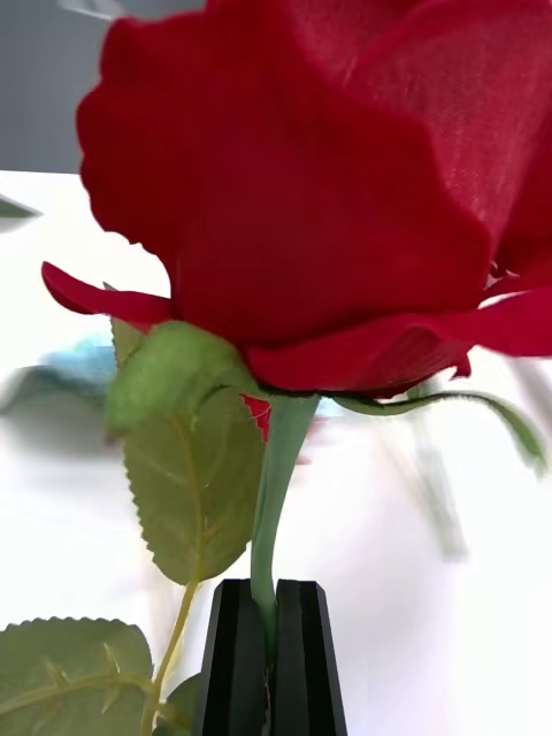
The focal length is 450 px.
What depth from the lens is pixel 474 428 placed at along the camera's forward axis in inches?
21.50

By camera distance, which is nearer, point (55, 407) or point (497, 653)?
point (55, 407)

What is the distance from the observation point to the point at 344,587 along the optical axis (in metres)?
0.38

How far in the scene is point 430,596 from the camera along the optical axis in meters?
0.41

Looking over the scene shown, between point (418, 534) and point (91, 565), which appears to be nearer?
point (91, 565)

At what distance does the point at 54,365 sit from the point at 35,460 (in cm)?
7.8

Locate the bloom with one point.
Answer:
[334,197]

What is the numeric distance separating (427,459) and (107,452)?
328mm

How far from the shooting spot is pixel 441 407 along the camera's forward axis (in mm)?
538

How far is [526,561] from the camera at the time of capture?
0.48m

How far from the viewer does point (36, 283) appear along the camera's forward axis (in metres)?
0.38

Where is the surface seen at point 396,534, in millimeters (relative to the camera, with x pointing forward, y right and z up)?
(423, 115, -156)

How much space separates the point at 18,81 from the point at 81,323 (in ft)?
0.95

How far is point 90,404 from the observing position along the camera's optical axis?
35.2 centimetres

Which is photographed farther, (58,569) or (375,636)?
(375,636)

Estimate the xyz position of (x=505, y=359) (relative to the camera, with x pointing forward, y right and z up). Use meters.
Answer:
(0.651, 0.337, 0.013)

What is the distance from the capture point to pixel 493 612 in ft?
1.42

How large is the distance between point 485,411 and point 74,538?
1.610 feet
